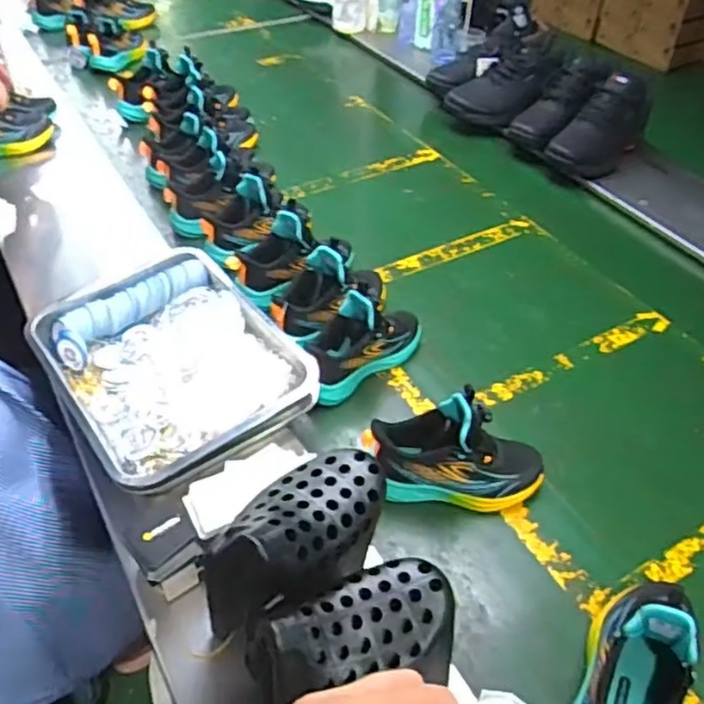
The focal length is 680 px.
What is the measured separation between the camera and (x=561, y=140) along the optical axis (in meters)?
1.276

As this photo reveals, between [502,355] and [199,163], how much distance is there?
0.623 m

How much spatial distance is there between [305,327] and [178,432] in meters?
0.236

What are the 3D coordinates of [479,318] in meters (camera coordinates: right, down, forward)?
(0.192, -0.051, 1.026)

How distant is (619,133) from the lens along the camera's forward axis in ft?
4.391

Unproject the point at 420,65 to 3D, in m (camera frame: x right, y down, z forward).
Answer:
(0.179, -0.747, 1.783)

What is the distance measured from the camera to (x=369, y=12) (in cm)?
176.8

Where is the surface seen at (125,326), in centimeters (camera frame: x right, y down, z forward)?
(-30.3, -3.4, 91.3)

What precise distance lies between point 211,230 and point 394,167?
44.1 centimetres

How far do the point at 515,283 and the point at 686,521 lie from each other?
0.437 metres

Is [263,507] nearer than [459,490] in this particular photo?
Yes

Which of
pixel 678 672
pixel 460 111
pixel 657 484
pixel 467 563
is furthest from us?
pixel 460 111

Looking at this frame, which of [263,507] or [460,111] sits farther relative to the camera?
[460,111]

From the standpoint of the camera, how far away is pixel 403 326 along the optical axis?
0.968m

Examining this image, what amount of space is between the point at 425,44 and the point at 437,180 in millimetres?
597

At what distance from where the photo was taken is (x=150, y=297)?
0.927 m

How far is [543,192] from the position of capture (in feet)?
4.489

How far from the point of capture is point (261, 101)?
5.164 ft

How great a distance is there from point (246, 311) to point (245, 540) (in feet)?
1.466

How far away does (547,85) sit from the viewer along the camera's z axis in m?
1.360

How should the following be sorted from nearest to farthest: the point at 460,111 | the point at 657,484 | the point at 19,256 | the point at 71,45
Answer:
1. the point at 657,484
2. the point at 19,256
3. the point at 460,111
4. the point at 71,45

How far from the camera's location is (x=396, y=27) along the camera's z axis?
5.881 feet

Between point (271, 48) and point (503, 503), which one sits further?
point (271, 48)
